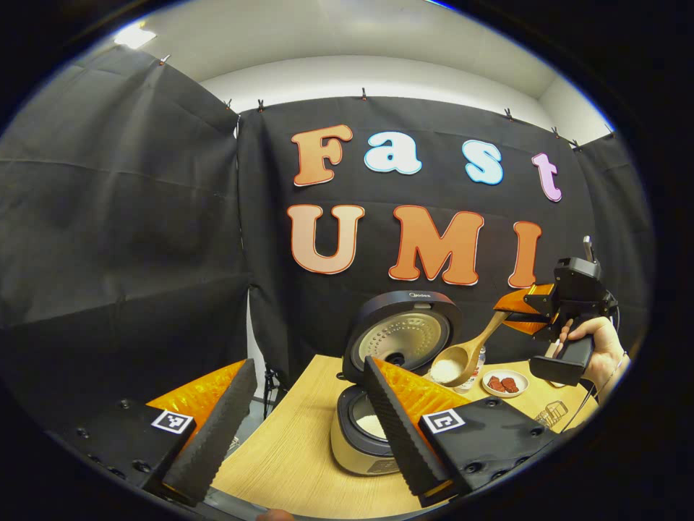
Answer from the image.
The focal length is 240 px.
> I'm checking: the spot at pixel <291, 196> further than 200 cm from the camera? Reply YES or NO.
NO.
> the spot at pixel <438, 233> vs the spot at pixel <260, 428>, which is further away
spot at pixel <438, 233>
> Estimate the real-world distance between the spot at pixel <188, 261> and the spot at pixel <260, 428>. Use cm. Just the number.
60.5
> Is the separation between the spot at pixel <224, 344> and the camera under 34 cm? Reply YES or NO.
NO.
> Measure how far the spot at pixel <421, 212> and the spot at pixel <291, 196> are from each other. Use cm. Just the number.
49.3
